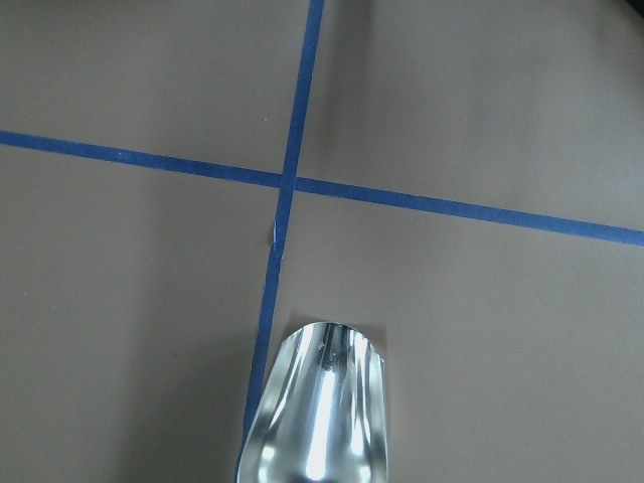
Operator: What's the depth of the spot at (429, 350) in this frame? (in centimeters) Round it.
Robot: Approx. 34 cm.
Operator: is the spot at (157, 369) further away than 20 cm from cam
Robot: Yep.
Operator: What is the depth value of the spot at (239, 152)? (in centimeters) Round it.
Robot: Approx. 33 cm.
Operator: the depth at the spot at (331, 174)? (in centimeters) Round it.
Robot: Approx. 33 cm.
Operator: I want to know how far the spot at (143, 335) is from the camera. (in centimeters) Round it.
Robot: Approx. 34 cm.
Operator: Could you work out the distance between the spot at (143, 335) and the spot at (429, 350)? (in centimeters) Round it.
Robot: Approx. 21 cm.
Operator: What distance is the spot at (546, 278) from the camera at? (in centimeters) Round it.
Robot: Approx. 33 cm.
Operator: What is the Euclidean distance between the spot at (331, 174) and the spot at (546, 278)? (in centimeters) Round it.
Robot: Approx. 17 cm.
